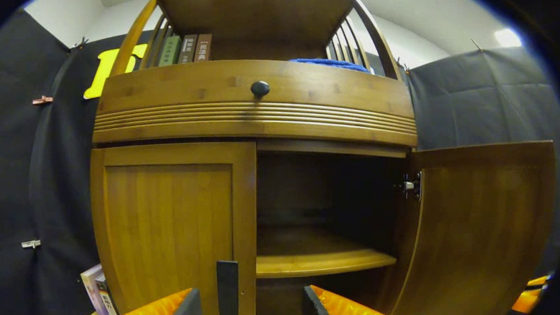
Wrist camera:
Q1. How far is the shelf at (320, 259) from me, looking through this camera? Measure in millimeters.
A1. 348 mm

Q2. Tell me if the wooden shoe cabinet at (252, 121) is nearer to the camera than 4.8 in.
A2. No

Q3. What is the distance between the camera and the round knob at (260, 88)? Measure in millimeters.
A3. 295 mm

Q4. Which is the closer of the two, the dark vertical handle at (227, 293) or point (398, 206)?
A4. The dark vertical handle at (227, 293)

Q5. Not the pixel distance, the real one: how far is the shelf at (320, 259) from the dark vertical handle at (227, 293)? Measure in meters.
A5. 0.18 m

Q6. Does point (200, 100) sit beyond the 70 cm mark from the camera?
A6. No

